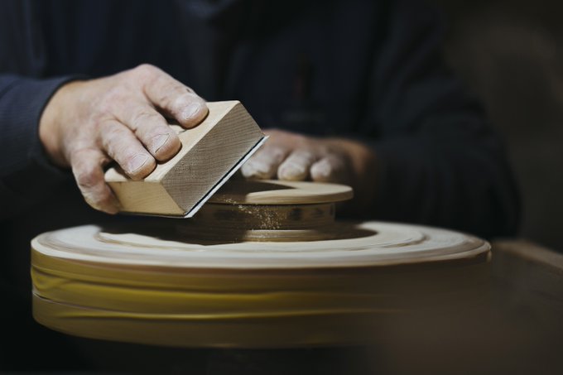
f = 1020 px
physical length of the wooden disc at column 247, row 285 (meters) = 0.298
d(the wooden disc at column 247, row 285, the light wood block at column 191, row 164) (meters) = 0.104
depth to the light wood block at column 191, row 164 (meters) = 0.711
